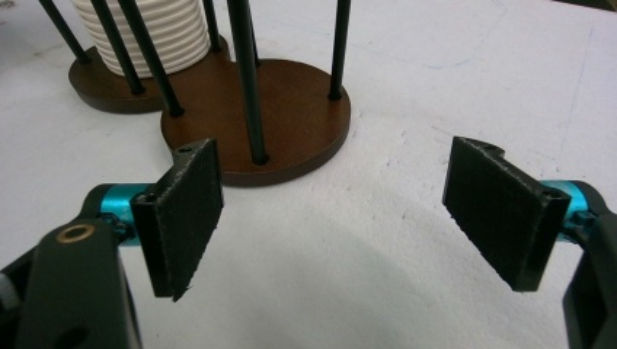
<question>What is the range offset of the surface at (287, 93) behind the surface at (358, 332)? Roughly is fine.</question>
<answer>0.08 m</answer>
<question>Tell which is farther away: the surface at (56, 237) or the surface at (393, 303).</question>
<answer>The surface at (393, 303)</answer>
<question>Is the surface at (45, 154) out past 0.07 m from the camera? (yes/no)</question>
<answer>Yes</answer>
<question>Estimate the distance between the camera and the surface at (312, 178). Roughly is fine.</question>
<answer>0.16 m</answer>
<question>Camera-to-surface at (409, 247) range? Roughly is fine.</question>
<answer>0.13 m</answer>
